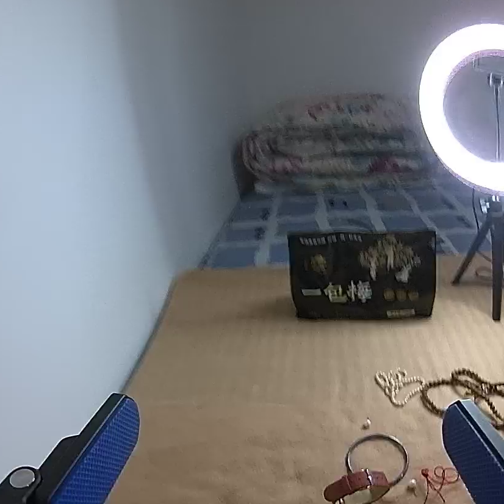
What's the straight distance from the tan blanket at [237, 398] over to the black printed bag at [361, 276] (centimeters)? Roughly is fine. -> It comes to 27 cm.
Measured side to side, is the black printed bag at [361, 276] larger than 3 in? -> yep
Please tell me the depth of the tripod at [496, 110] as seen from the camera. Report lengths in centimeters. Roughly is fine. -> Approximately 45 cm.
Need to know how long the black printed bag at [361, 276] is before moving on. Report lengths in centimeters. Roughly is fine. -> Best guess, 23 cm.
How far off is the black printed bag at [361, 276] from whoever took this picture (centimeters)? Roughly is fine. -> 59 cm or so.
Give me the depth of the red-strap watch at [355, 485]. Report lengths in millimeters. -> It's roughly 309 mm from the lens.
